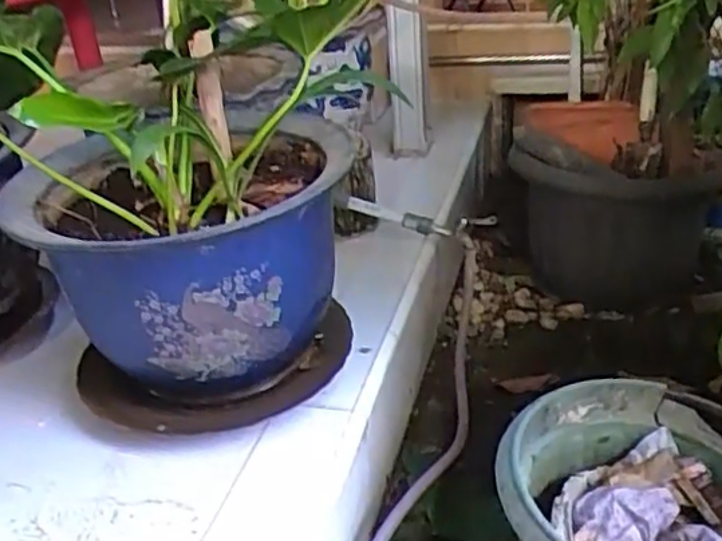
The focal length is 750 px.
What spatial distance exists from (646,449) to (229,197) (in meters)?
0.680

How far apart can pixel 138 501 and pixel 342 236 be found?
73.9 centimetres

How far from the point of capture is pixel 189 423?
1014 millimetres

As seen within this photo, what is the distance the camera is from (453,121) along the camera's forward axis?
2.141 meters

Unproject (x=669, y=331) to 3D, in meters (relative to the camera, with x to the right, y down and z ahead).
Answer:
(0.660, 0.130, 1.585)

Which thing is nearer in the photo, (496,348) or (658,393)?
(658,393)

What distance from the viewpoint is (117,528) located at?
3.003 ft

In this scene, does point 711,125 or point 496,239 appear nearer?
point 711,125

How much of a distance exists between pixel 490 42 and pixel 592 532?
1.584 m

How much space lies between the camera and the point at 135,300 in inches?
35.91

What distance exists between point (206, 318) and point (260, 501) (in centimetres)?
23.5

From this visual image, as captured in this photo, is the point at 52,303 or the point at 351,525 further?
the point at 52,303

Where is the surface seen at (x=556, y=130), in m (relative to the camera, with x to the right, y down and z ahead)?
(0.441, -0.316, 1.680)

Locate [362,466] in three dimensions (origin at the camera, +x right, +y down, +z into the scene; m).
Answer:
(0.002, 0.272, 1.046)

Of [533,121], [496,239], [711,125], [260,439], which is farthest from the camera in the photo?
[496,239]

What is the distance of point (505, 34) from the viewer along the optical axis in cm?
216.6

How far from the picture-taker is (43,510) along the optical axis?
3.099 feet

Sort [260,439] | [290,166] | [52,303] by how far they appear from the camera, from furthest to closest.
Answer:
[52,303] > [290,166] > [260,439]

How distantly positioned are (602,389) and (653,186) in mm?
623

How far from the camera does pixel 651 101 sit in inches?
55.97

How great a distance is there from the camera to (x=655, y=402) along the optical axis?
105.8cm

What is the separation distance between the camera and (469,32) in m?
2.220

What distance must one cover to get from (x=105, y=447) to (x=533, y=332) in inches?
37.16
